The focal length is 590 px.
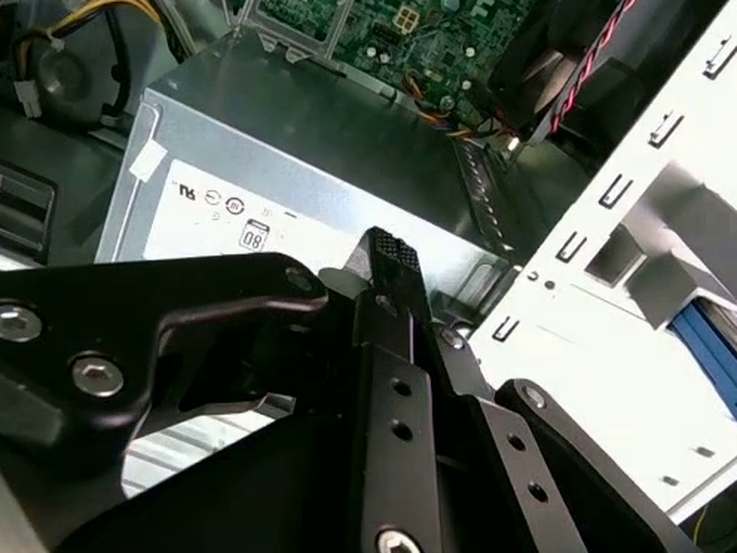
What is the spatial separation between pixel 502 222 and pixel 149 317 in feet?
0.619

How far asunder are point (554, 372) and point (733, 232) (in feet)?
0.538

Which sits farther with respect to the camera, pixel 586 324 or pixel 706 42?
pixel 586 324

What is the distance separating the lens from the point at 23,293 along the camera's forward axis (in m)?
0.076

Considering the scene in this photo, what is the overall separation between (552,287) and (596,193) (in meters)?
0.035

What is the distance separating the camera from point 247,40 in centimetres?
29.2

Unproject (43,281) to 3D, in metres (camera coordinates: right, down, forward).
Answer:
(-0.045, 0.001, 0.080)

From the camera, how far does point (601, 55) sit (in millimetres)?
178

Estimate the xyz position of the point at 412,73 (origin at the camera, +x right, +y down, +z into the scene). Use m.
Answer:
(0.023, -0.108, 0.318)

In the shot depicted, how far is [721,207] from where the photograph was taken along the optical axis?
0.341m

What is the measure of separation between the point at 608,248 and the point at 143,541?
1.156 ft

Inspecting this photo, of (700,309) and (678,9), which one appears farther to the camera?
(700,309)

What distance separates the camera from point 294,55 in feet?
0.960

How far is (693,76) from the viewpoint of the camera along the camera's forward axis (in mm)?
169

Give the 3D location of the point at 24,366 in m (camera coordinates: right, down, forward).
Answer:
(-0.040, 0.010, 0.066)

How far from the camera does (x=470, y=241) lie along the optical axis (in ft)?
0.706

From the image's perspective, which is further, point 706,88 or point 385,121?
point 385,121

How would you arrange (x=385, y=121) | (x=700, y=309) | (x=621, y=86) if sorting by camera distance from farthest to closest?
(x=700, y=309) → (x=385, y=121) → (x=621, y=86)

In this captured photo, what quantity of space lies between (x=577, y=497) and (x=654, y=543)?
0.015m

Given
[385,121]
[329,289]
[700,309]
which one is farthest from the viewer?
[700,309]

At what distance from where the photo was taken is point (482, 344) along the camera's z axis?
217mm

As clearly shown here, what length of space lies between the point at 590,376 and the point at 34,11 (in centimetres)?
43.1

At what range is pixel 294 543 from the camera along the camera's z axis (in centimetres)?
6.8
